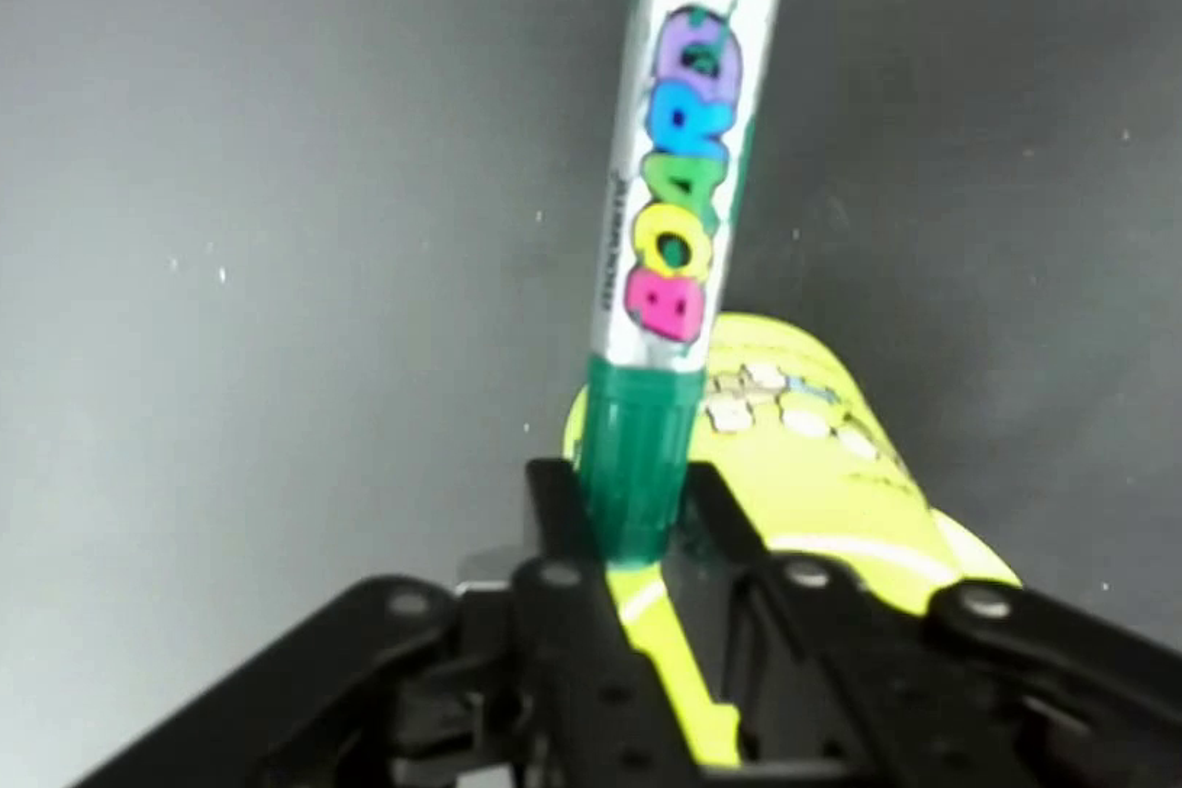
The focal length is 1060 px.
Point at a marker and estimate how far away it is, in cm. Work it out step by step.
Location: (698, 83)
Edge pixels: (607, 209), (732, 229)
Apparent span = √((732 - 607)² + (229 - 209)²) = 127 px
Real span ≈ 1.6 cm
Distance = focal length · real span / apparent span = 1060 · 1.6 / 127 = 13.4 cm
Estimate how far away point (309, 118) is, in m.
0.261
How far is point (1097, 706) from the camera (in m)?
0.107
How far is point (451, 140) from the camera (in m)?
0.262
